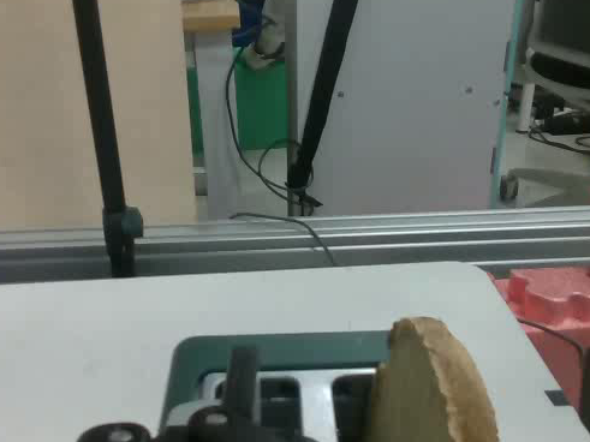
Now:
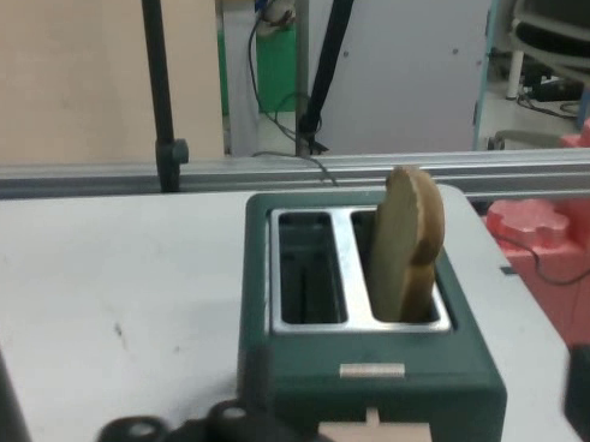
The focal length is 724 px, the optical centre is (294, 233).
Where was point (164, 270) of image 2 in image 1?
[91, 397]
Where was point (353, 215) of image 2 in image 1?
[336, 383]
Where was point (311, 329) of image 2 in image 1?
out of view
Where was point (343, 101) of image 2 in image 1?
[338, 148]
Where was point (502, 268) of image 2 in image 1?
[549, 393]
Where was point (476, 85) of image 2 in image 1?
[494, 129]
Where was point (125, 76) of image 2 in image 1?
[76, 124]
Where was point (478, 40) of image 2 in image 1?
[496, 77]
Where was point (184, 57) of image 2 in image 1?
[147, 101]
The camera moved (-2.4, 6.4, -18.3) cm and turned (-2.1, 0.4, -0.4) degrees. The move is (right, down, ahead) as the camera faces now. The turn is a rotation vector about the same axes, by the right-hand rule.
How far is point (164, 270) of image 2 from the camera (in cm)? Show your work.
Same point in image 1: (91, 397)
Lens distortion: small
Corrected for the turn = (91, 397) rotated by (2.1, -0.4, 0.4) degrees = (86, 368)
Disparity in y = 368 - 270 = 98 px
Pixels from centre = 368 - 233 = 135 px
Depth = (focal length · move down - pixels from centre · move ahead) / disparity = (724 · 6.4 - 135 · (-18.3)) / 98 = (4633.6 - (-2470.5)) / 98 = 7104.1 / 98 = 72.5 cm
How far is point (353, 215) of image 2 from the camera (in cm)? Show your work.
Same point in image 1: (336, 383)
Lens distortion: small
Corrected for the turn = (336, 383) rotated by (2.1, -0.4, 0.4) degrees = (330, 356)
Disparity in y = 356 - 215 = 141 px
Pixels from centre = 356 - 233 = 123 px
Depth = (focal length · move down - pixels from centre · move ahead) / disparity = (724 · 6.4 - 123 · (-18.3)) / 141 = (4633.6 - (-2250.9)) / 141 = 6884.5 / 141 = 48.8 cm
